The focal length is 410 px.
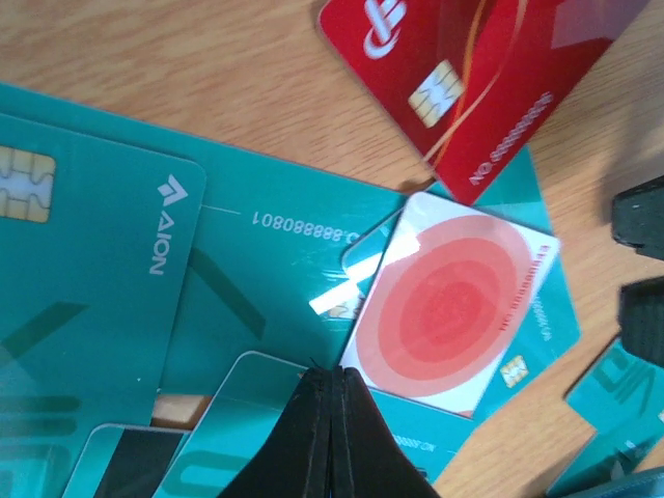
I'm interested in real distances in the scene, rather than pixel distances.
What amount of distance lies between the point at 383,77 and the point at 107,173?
0.052m

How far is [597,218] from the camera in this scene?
0.385 ft

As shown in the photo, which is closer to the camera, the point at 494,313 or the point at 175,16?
the point at 175,16

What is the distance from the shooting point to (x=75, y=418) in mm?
79

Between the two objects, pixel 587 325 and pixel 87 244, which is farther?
pixel 587 325

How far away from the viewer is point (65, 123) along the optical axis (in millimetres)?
62

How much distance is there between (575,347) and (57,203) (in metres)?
0.153

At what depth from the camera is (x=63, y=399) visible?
0.077 metres

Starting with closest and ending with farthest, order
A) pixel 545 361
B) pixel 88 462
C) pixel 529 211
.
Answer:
pixel 88 462 < pixel 529 211 < pixel 545 361

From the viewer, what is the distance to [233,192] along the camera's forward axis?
0.076m

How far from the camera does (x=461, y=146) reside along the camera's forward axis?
89 millimetres

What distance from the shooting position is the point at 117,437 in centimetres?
8.4

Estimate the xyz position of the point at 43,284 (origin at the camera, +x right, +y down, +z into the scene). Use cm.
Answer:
(-4.9, 0.7, 6.8)

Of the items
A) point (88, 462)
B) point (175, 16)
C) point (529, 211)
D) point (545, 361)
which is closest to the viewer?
point (175, 16)

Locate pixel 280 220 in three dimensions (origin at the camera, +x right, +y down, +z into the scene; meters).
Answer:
(-0.010, -0.005, 0.081)

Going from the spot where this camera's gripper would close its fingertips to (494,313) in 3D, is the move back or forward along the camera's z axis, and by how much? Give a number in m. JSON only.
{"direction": "forward", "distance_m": 0.017}

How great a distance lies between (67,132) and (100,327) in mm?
35

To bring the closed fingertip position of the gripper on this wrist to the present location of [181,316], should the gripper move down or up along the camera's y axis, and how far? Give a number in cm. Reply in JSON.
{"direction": "up", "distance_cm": 2.0}

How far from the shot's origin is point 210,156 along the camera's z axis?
7.2 centimetres

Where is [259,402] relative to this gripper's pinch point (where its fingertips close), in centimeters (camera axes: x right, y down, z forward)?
(-1.7, 0.2, -0.1)

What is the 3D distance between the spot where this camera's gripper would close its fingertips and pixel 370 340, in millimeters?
15

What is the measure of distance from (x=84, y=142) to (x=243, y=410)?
0.212 ft

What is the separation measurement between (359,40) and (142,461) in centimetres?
9.7

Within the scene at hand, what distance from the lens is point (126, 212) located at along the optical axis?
0.225 ft

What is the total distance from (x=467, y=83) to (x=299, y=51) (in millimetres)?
36

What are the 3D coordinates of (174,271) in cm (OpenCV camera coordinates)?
(-2.9, 0.5, 7.6)

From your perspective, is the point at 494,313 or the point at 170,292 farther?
the point at 494,313
